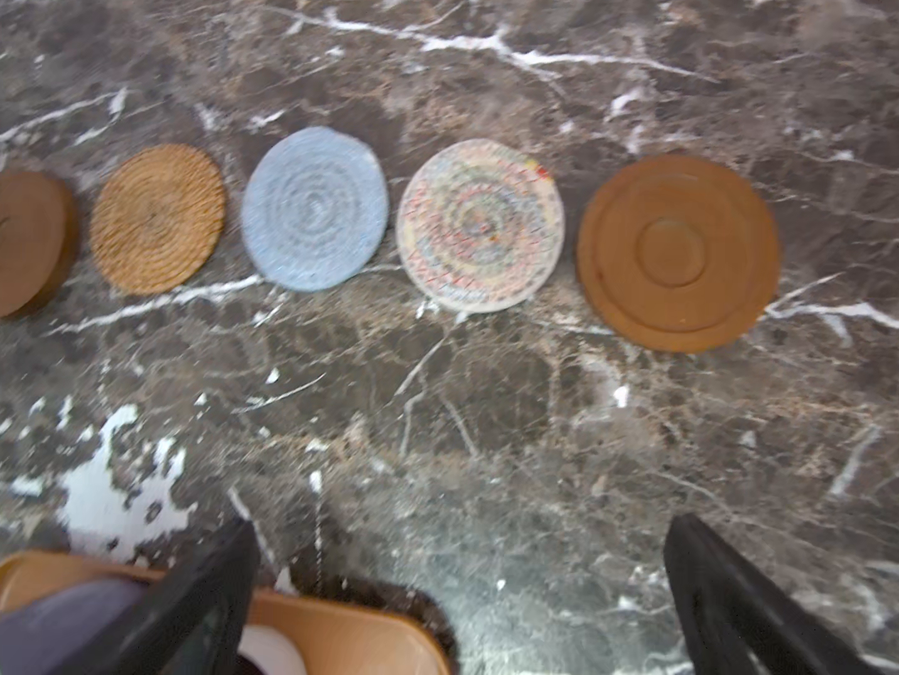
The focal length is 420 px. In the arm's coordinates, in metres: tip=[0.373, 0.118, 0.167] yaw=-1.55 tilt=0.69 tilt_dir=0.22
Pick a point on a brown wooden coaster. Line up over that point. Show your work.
Brown wooden coaster: at (7, 243)
Where the gripper would land: (499, 449)
Offset right in the picture ≈ -0.366 m
Offset up in the picture ≈ 0.134 m
Picture right, in the arm's axes = (cos(yaw), sin(yaw)) = (cos(-1.55), sin(-1.55)) = (0.021, -1.000)
Picture up, in the arm's axes = (-sin(yaw), cos(yaw)) = (1.000, 0.021)
Move = offset right * picture right + offset up * picture up = -0.366 * (0.021, -1.000) + 0.134 * (1.000, 0.021) = (0.126, 0.369) m
New position = tip + move = (0.373, 0.118) + (0.126, 0.369) = (0.499, 0.487) m
Length of the move = sqrt(0.126^2 + 0.369^2) = 0.390 m
Lined up to begin with (within 0.02 m)? 0.390 >= 0.02, so no
